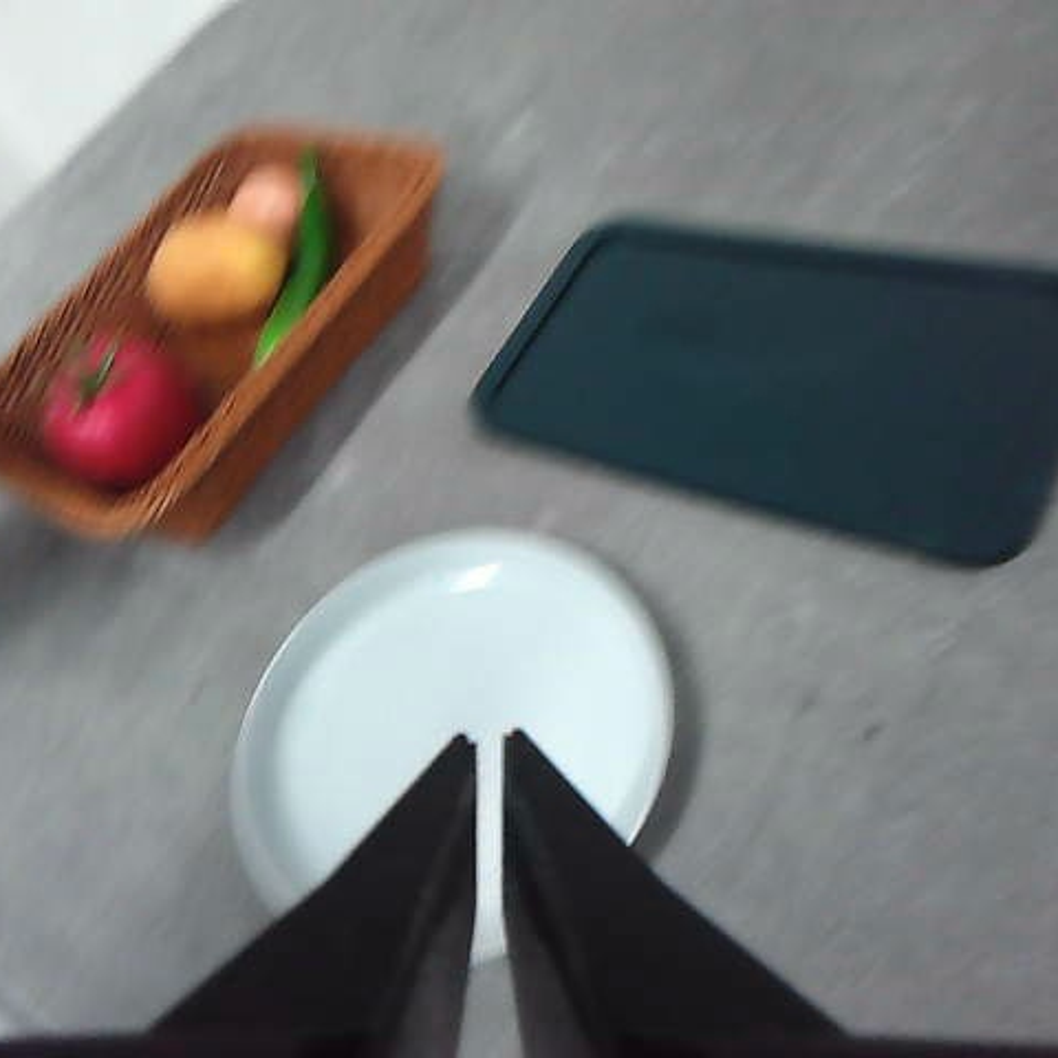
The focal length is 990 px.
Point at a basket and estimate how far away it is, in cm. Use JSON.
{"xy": [382, 181], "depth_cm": 59.5}
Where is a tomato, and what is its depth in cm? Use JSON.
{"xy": [122, 408], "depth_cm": 50.9}
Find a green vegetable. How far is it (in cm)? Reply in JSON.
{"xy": [303, 265], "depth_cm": 58.7}
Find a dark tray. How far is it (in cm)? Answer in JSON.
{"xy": [891, 397], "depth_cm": 43.9}
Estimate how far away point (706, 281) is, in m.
0.517
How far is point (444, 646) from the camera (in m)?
0.444
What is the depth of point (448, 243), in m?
0.614
